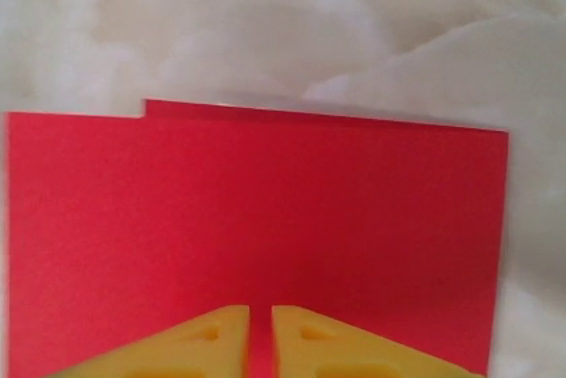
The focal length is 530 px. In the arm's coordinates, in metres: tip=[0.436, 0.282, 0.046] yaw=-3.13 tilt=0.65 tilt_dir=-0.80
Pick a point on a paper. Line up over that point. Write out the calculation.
Paper: pixel (259, 207)
Spot straight below the gripper: (324, 287)
Offset right in the picture ≈ -0.017 m
Offset up in the picture ≈ 0.017 m
Picture right, in the arm's axes = (cos(yaw), sin(yaw)) = (cos(-3.13), sin(-3.13)) = (-1.000, -0.012)
Picture up, in the arm's axes = (-sin(yaw), cos(yaw)) = (0.012, -1.000)
Move = offset right · picture right + offset up · picture up = -0.017 · (-1.000, -0.012) + 0.017 · (0.012, -1.000) = (0.017, -0.017) m
Goal = tip + move = (0.436, 0.282) + (0.017, -0.017) = (0.453, 0.265) m
Length of the move = √(0.017² + (-0.017)²) = 0.024 m
Lined up before the move (within 0.02 m)? 0.024 ≥ 0.02, so no
